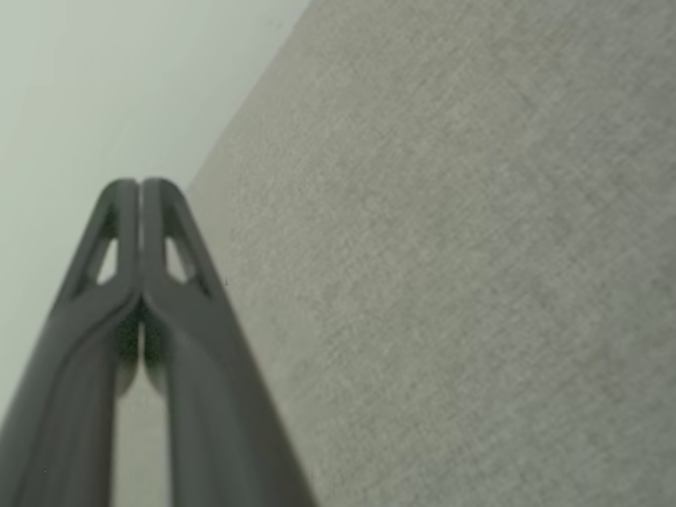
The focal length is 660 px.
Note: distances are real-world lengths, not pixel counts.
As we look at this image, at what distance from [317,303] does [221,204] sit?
153mm

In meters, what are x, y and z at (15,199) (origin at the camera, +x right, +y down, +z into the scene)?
(-0.373, -0.059, 0.708)

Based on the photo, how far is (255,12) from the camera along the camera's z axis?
0.620 meters

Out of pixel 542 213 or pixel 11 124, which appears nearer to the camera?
pixel 542 213

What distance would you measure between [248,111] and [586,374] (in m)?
0.294

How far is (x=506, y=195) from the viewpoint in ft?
0.742

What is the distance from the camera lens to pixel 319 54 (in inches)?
14.64

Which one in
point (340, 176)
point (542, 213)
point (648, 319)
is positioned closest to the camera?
point (648, 319)

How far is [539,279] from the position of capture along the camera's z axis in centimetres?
21.0

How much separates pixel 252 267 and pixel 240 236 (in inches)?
1.20

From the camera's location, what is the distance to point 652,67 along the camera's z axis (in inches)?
7.85

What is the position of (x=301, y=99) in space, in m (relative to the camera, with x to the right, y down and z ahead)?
(-0.019, -0.085, 0.365)

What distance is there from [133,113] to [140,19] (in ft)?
0.354

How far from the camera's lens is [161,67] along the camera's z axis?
63.6cm

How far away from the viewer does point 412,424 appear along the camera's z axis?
23.2 cm

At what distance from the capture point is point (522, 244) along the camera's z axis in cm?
21.7

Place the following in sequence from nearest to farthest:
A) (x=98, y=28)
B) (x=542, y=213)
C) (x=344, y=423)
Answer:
(x=542, y=213), (x=344, y=423), (x=98, y=28)

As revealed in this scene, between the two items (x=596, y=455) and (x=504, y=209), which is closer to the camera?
(x=596, y=455)

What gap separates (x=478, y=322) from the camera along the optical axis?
0.729 feet

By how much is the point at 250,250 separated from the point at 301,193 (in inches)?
1.94

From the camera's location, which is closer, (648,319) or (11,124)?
(648,319)

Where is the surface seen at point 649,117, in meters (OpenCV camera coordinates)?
(0.079, -0.037, 0.196)

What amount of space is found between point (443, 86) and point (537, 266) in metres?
0.087
